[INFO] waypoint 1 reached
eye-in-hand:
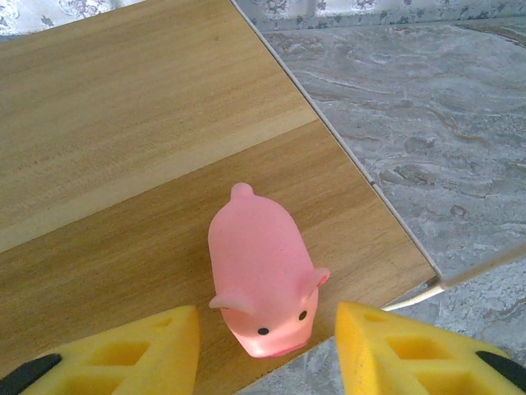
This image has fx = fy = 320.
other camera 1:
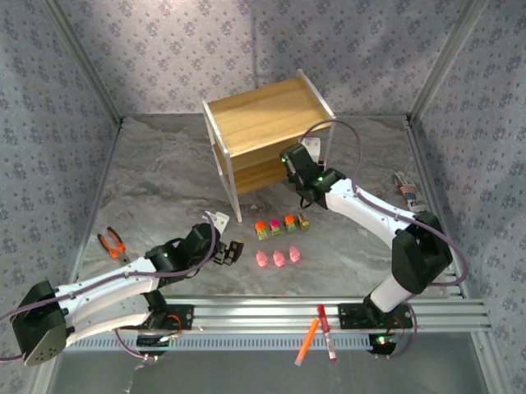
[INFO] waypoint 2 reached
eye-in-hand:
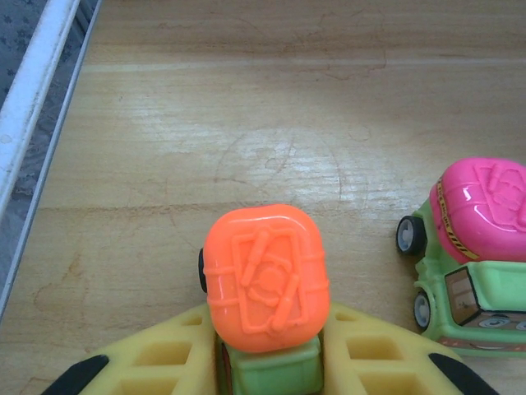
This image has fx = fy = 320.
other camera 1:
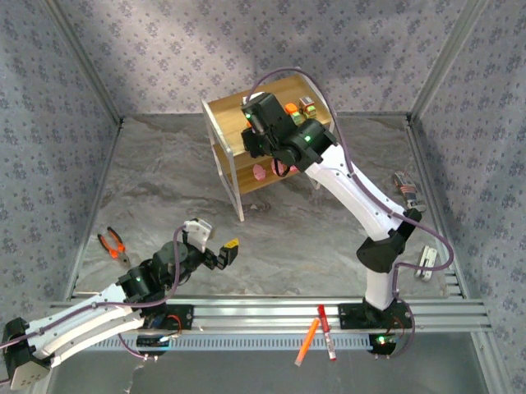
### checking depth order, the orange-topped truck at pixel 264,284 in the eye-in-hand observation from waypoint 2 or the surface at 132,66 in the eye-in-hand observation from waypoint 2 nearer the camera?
orange-topped truck at pixel 264,284 in the eye-in-hand observation from waypoint 2

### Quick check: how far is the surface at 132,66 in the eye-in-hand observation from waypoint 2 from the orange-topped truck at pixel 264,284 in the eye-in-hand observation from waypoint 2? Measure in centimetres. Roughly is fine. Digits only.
13

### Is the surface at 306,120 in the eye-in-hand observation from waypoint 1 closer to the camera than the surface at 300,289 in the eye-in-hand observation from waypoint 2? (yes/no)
No

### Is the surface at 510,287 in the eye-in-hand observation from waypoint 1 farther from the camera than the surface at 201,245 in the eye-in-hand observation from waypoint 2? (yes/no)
Yes

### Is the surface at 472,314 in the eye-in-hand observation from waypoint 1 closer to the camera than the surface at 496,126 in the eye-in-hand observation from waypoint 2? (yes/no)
No

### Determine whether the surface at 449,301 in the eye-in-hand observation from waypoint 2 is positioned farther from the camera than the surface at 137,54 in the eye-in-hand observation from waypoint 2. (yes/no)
No

